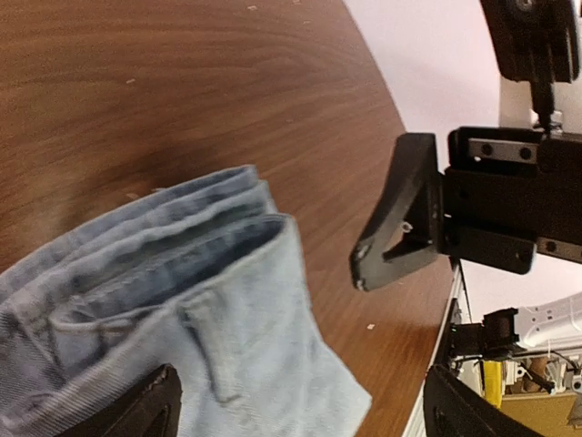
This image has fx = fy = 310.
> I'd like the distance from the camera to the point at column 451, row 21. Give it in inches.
About 17.0 in
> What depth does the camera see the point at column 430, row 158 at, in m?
About 0.128 m
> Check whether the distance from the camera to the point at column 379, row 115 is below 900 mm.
Yep
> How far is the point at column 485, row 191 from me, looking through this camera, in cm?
About 12.3 cm
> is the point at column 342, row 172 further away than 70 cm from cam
Nope
